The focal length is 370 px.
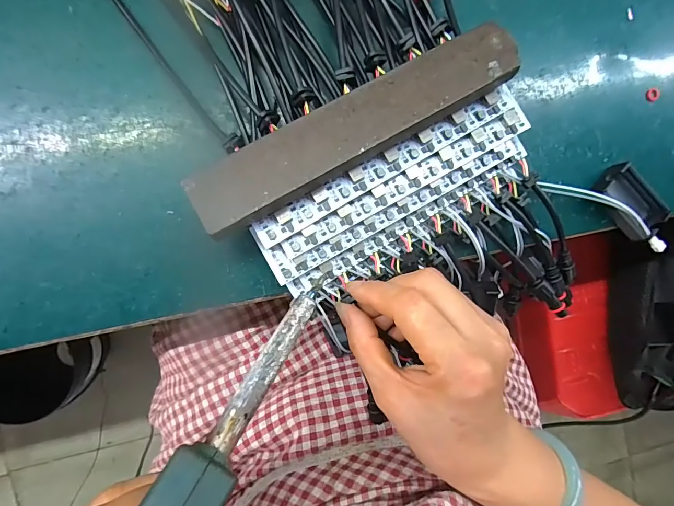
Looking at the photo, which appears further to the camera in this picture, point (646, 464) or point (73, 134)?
point (646, 464)

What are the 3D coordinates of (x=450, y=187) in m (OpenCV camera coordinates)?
(0.073, -0.042, 0.241)

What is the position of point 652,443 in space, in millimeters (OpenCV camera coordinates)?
(1081, 651, 1284)

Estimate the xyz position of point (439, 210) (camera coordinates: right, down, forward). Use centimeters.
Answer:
(6.8, -2.8, 24.8)

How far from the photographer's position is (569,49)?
27.3cm

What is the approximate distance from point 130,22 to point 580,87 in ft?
1.006

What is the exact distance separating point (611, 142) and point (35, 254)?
393mm

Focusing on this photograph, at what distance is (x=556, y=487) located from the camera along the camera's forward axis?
22.6 cm

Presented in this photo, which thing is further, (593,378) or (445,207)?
(593,378)

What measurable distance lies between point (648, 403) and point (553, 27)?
0.560m

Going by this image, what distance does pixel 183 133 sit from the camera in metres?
0.234

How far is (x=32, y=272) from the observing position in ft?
0.719

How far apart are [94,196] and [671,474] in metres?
1.806

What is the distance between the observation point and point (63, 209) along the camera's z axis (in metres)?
0.223

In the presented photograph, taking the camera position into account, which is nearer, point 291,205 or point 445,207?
point 291,205

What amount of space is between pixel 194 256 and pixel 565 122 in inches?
10.90

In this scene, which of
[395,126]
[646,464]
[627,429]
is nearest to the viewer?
[395,126]

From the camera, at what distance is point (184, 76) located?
231 mm

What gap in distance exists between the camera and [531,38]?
0.870 feet

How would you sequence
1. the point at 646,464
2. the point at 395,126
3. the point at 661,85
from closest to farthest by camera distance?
1. the point at 395,126
2. the point at 661,85
3. the point at 646,464

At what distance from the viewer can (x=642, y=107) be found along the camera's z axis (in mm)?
284

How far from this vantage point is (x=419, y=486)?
0.259 meters

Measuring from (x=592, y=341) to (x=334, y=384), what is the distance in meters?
0.452
